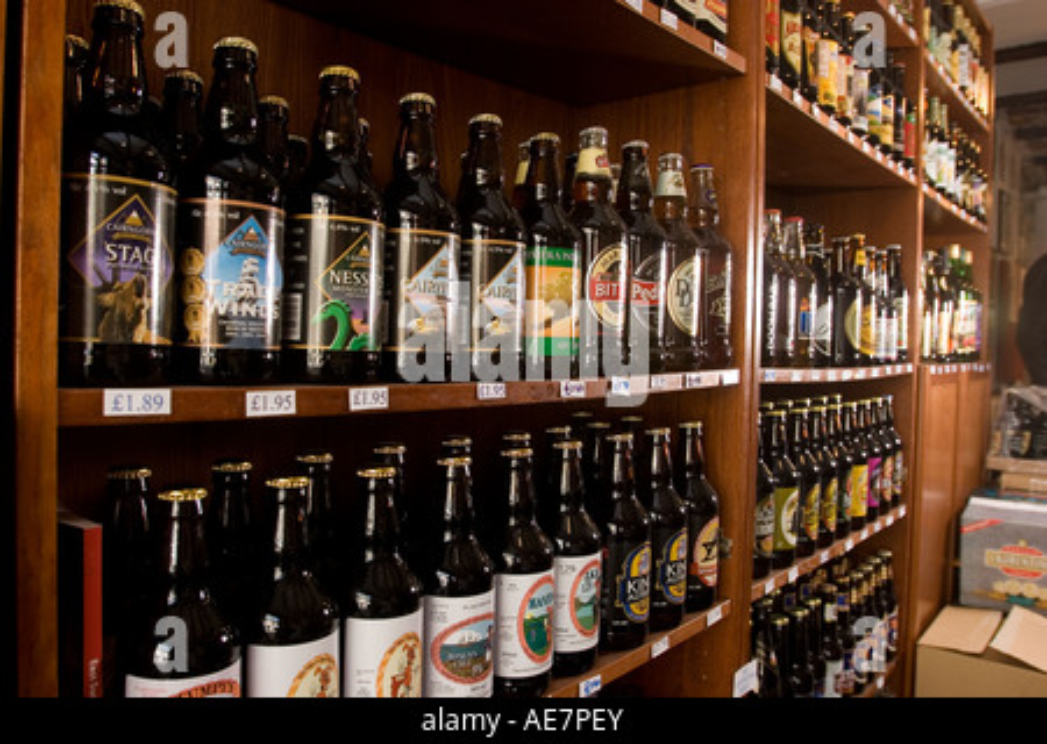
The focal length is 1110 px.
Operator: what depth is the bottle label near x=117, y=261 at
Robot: 73.0 centimeters
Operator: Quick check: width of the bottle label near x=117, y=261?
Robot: 7.2 centimeters
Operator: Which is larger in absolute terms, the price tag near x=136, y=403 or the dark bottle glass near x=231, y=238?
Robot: The dark bottle glass
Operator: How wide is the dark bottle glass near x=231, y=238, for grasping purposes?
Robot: 7.5 centimeters
